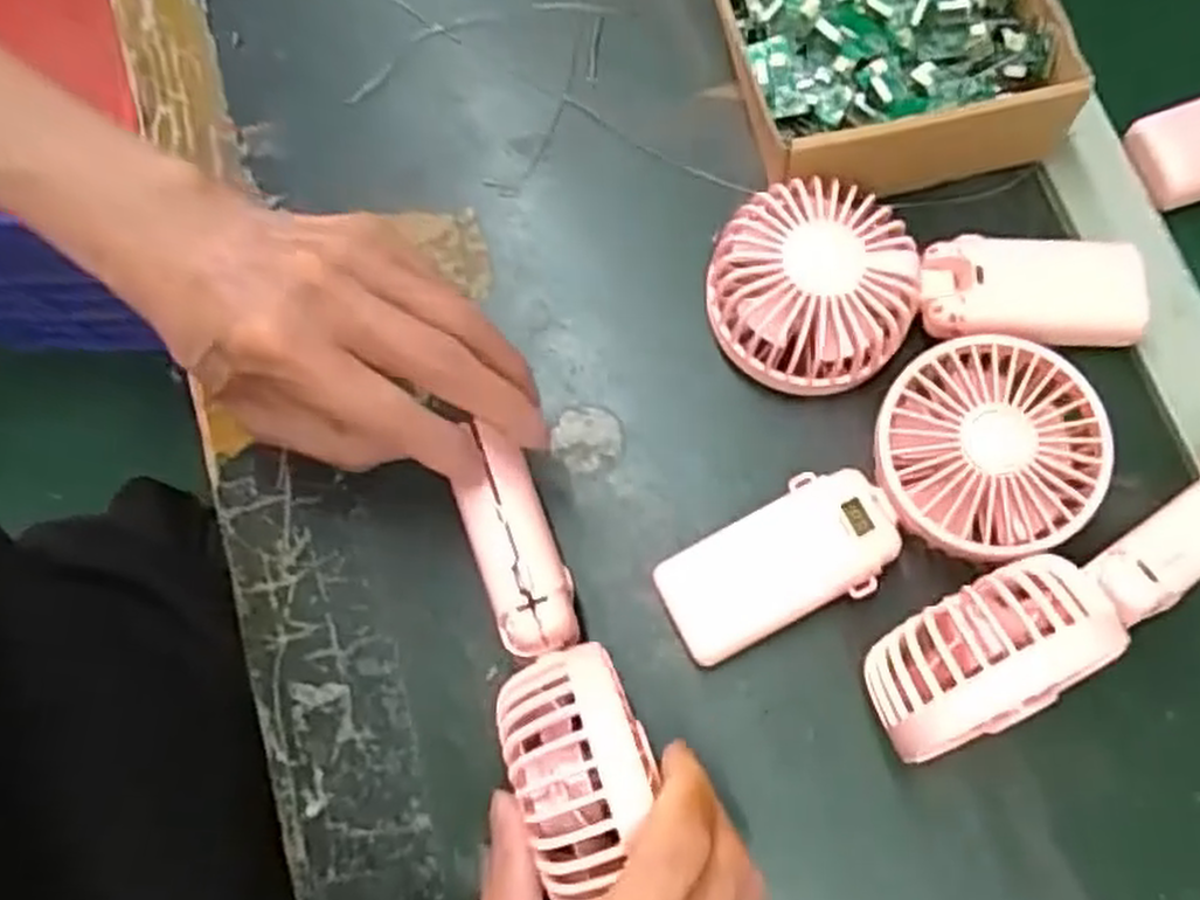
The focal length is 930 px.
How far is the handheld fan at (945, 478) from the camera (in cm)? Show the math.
Edges: (653, 570), (1107, 412)
Physical span: about 19.3 cm
Span in the image = sqrt((1107 - 653)^2 + (570 - 412)^2) = 481 px
Distance from the camera = focal length * physical span / span in the image = 930 * 19.3 / 481 = 37.3 cm
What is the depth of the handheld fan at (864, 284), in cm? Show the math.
Edges: (704, 286), (1146, 286)
Physical span: about 19.1 cm
Span in the image = 1146 - 704 = 442 px
Distance from the camera = focal length * physical span / span in the image = 930 * 19.1 / 442 = 40.2 cm
